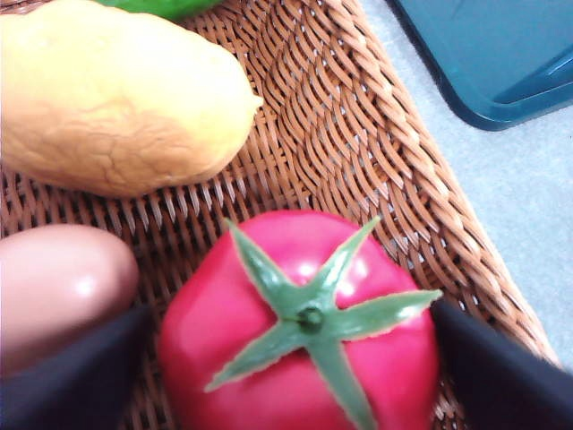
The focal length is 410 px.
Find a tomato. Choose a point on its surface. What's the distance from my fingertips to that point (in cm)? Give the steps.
Where the fingertips would meet: at (296, 313), depth ≈ 12.3 cm
Tomato: at (363, 371), depth ≈ 9.5 cm
Forward = object depth - fingertip depth = 9.5 - 12.3 = -2.8 cm
Right of the fingertips ≈ 1.5 cm
Down from the fingertips ≈ 0.7 cm
Straight-line distance = √(forward² + right² + down²) = √((-2.8)² + 1.5² + 0.7²) = 3.3 cm
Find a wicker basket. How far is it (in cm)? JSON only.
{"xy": [341, 143], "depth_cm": 16.3}
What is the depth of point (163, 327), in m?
0.11
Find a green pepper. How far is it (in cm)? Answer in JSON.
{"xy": [172, 13], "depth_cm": 17.5}
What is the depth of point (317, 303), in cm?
9.7
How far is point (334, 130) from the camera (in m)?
0.17
